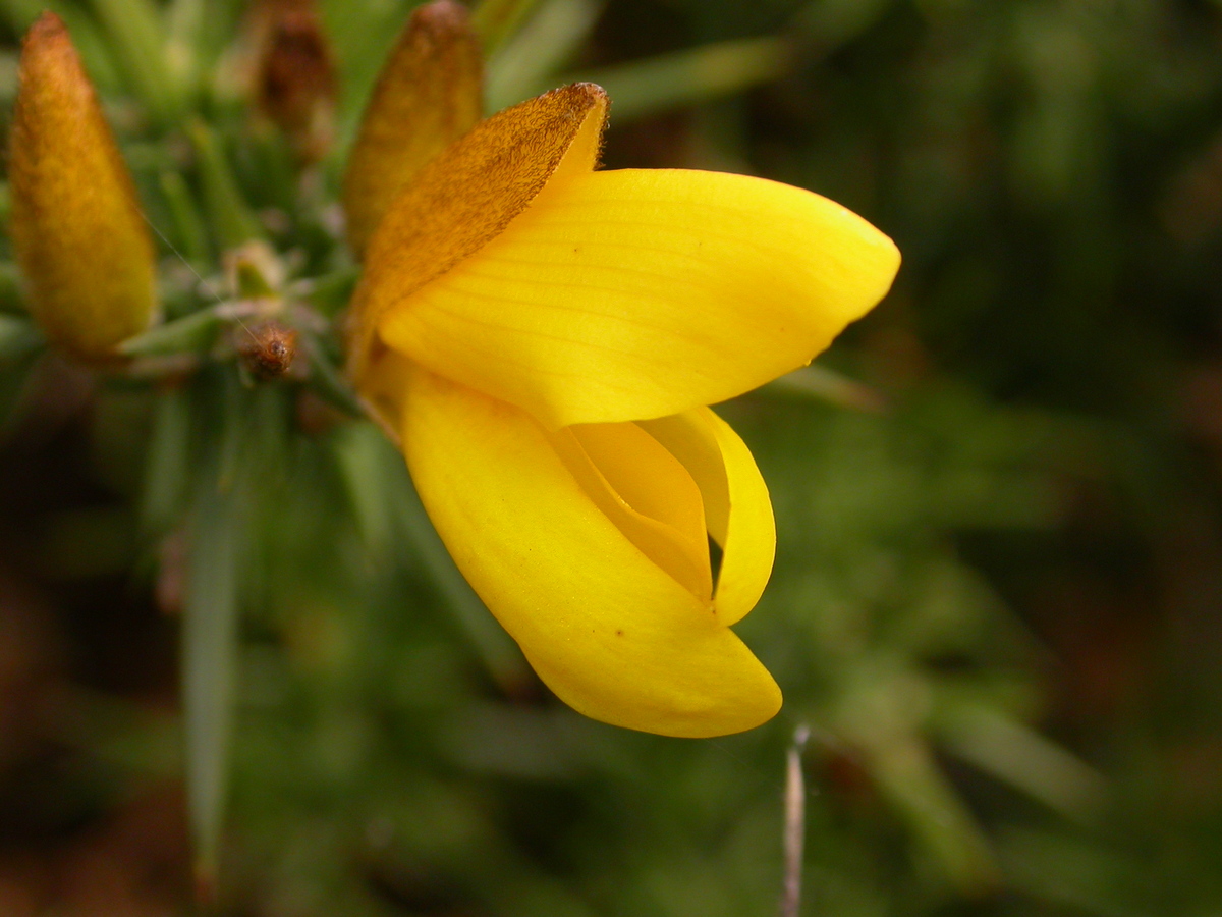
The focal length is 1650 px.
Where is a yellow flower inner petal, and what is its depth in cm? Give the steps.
Location: (573, 573)
Edge pixels: (404, 389), (723, 734)
Size in the image = √((723 - 404)² + (734 - 389)²) = 470 px
True size ≈ 1.3 cm
Distance from the camera = focal length × true size / size in the image = 1650 × 1.3 / 470 = 4.6 cm
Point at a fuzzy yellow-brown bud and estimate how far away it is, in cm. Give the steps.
Location: (74, 206)
Edge pixels: (41, 17), (104, 360)
Size in the image = √((104 - 41)² + (360 - 17)²) = 349 px
True size ≈ 1.0 cm
Distance from the camera = focal length × true size / size in the image = 1650 × 1.0 / 349 = 4.7 cm
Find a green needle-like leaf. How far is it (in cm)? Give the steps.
Location: (212, 655)
Edge pixels: (204, 894), (226, 424)
Size in the image = √((226 - 204)² + (894 - 424)²) = 471 px
True size ≈ 1.6 cm
Distance from the camera = focal length × true size / size in the image = 1650 × 1.6 / 471 = 5.6 cm
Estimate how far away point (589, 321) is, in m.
0.045
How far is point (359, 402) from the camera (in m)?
0.052
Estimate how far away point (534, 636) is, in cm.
4.5
